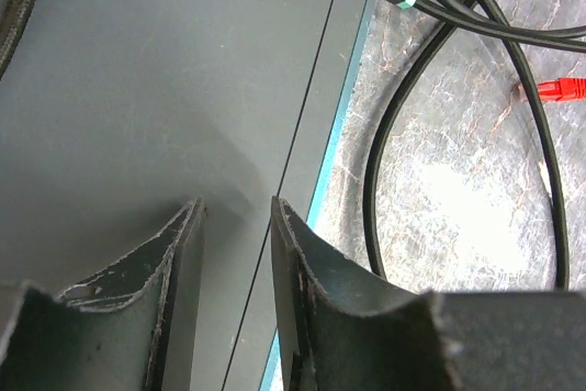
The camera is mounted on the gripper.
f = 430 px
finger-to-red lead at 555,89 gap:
24.1 cm
